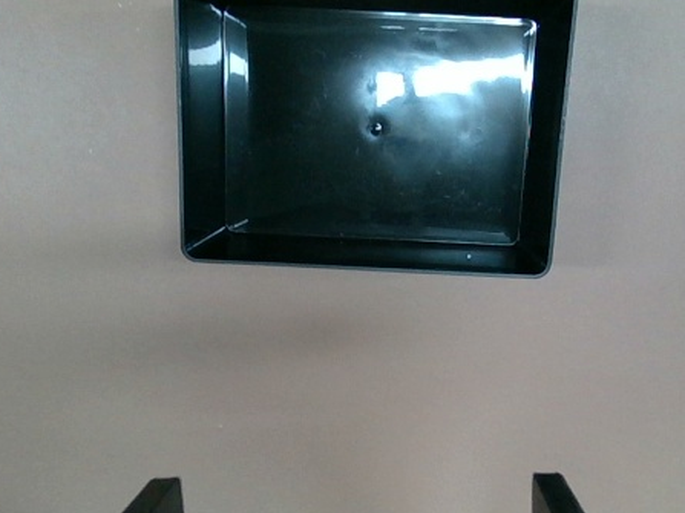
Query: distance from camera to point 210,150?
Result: Maybe 57.8 cm.
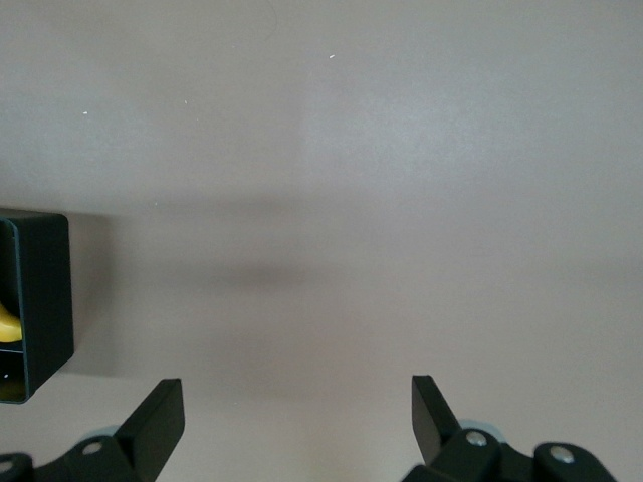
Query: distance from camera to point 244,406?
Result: Maybe 59.2 cm.
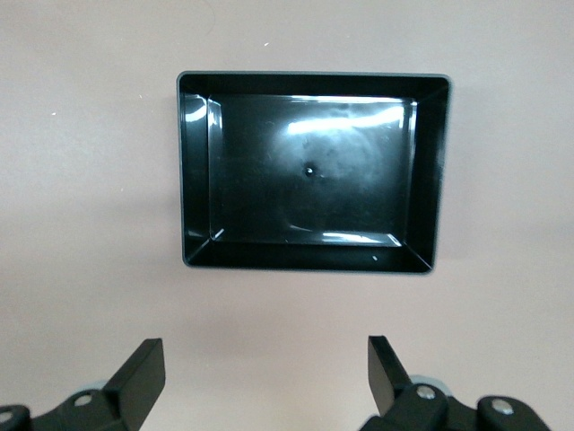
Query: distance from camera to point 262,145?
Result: Maybe 51.3 cm.
